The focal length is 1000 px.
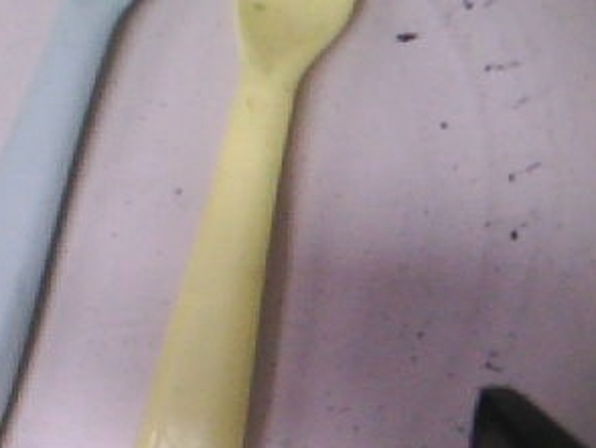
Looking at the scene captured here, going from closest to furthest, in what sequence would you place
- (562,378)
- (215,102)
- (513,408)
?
1. (513,408)
2. (562,378)
3. (215,102)

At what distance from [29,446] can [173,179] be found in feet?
0.206

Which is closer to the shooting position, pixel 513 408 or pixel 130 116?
pixel 513 408

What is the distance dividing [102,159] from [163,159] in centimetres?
1.3

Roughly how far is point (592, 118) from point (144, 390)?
0.333ft

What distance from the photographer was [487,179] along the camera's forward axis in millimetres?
201

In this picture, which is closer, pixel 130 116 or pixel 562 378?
pixel 562 378

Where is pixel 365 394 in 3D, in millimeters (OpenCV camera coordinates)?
(13, 34, 201)

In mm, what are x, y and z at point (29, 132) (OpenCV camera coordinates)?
(-55, -19, 202)

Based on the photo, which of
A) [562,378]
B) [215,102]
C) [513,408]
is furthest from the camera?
[215,102]

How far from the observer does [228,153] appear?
7.76 inches

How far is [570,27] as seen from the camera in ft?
0.623

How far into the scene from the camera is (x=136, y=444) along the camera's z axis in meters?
0.199

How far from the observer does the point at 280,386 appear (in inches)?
7.93

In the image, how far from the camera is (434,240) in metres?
0.202

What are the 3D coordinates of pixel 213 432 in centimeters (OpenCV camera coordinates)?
(-1.6, 4.0, 19.4)

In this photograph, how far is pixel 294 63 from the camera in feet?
0.648

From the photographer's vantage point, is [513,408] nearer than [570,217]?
Yes

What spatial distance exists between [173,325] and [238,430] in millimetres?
24

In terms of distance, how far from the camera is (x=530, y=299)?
7.68 inches

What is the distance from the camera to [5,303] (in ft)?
0.659

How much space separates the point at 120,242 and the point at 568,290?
8.8 centimetres
